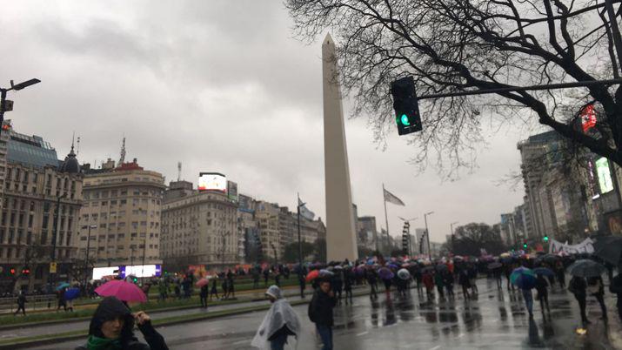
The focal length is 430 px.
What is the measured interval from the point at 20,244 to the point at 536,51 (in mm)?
84151

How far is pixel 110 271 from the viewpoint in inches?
3061

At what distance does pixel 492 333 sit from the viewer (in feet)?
37.4

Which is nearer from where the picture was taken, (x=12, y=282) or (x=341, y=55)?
(x=341, y=55)

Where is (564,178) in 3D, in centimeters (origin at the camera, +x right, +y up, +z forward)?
(954, -15, 1630)

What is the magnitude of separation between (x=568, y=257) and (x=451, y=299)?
2678 centimetres

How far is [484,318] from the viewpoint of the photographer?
47.6 ft

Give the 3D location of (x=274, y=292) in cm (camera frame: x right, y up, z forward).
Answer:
(-60, -195, 714)

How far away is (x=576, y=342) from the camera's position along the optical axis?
32.0ft

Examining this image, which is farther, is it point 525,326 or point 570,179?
point 570,179

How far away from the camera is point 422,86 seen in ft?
44.2

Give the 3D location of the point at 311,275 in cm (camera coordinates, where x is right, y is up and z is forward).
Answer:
(4, -488, 2098)

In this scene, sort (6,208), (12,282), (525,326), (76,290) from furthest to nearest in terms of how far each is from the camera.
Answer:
1. (6,208)
2. (12,282)
3. (76,290)
4. (525,326)

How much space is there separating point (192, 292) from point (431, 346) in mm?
31418

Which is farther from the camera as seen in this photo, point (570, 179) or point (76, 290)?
point (76, 290)

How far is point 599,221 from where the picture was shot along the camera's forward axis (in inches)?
2886

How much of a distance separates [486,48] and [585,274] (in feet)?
21.8

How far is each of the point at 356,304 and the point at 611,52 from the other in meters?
16.1

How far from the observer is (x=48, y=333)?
16.2m

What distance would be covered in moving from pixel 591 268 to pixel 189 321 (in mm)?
14744

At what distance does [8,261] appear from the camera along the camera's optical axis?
235ft

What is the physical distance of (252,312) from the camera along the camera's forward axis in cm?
2150

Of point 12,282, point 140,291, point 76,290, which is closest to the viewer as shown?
point 140,291
